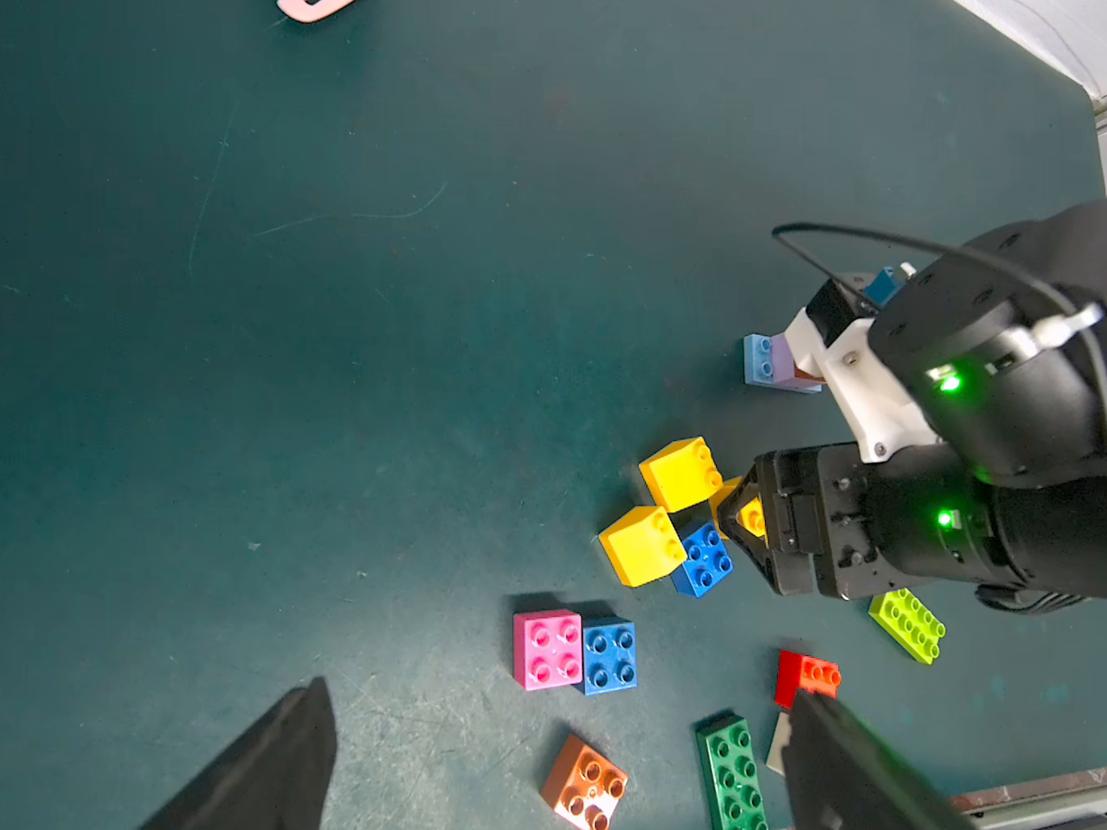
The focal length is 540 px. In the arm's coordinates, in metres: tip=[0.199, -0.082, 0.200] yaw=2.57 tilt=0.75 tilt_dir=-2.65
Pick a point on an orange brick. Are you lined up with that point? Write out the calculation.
Orange brick: at (583, 790)
Where the gripper would land if lowered straight down: (405, 596)
Gap right in the picture ≈ 0.089 m
Gap up in the picture ≈ -0.092 m
Picture right, in the arm's axes = (cos(yaw), sin(yaw)) = (cos(2.57), sin(2.57)) = (-0.841, 0.541)
Picture up, in the arm's axes = (-sin(yaw), cos(yaw)) = (-0.541, -0.841)
Move = gap right × picture right + gap up × picture up = 0.089 × (-0.841, 0.541) + (-0.092) × (-0.541, -0.841) = (-0.025, 0.126) m
Target = tip + move = (0.199, -0.082) + (-0.025, 0.126) = (0.174, 0.044) m
Distance to move = √((-0.025)² + 0.126²) = 0.128 m
Lined up (within 0.02 m)? 0.128 ≥ 0.02, so no
